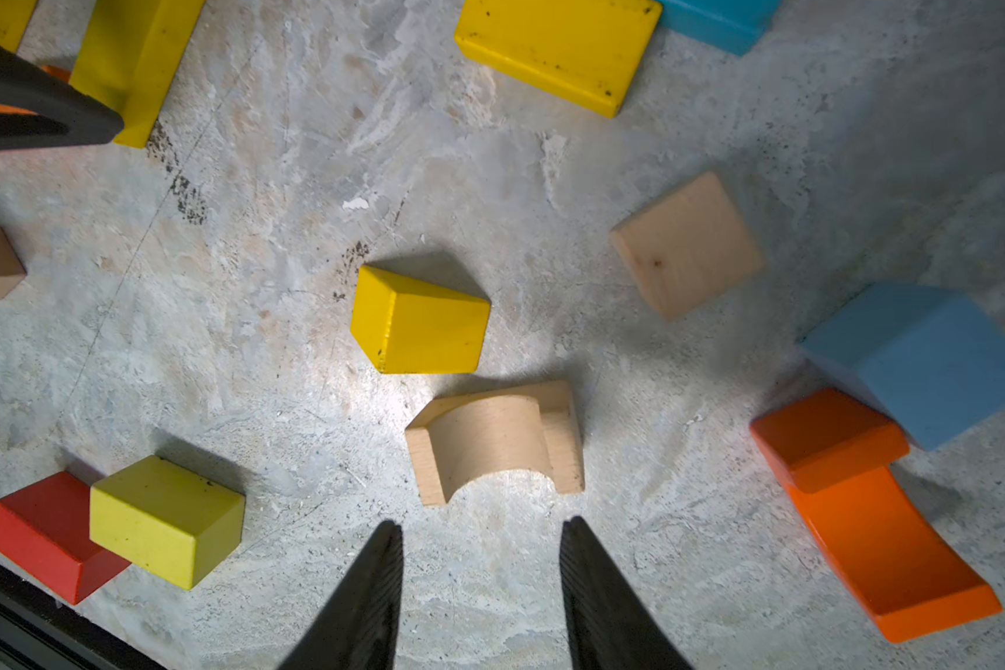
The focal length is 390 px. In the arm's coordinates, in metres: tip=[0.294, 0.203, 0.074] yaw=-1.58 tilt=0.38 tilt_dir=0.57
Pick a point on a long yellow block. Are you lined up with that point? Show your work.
Long yellow block: at (550, 25)
Where the gripper would land: (504, 432)
Offset right in the image ≈ 0.012 m
Offset up in the image ≈ 0.131 m
Image right, in the arm's axes = (cos(yaw), sin(yaw)) = (cos(-1.58), sin(-1.58)) = (-0.009, -1.000)
Image up, in the arm's axes = (-sin(yaw), cos(yaw)) = (1.000, -0.009)
Move = offset right × image right + offset up × image up = 0.012 × (-0.009, -1.000) + 0.131 × (1.000, -0.009) = (0.131, -0.013) m
Goal = tip + move = (0.294, 0.203) + (0.131, -0.013) = (0.425, 0.190) m
Length of the move = √(0.131² + (-0.013)²) = 0.132 m
Lined up (within 0.02 m)? 0.132 ≥ 0.02, so no
